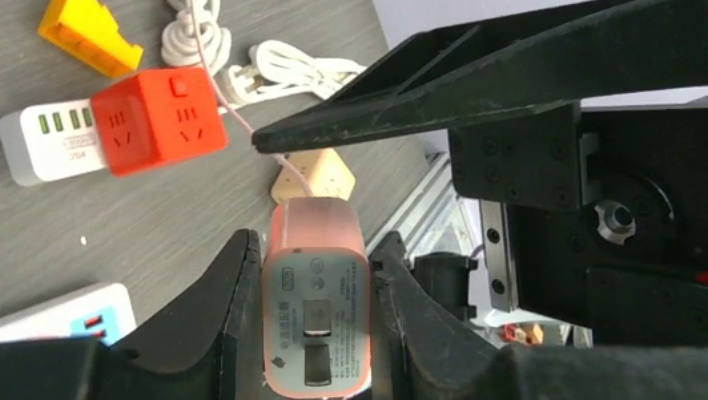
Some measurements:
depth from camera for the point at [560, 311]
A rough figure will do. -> 21 centimetres
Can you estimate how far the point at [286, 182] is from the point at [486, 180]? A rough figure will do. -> 38 centimetres
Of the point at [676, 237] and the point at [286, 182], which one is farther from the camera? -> The point at [286, 182]
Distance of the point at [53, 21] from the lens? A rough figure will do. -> 38 centimetres
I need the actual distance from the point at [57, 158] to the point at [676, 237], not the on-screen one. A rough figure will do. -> 35 centimetres
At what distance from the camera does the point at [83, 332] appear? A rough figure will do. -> 37 centimetres
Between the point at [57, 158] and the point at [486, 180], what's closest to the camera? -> The point at [486, 180]
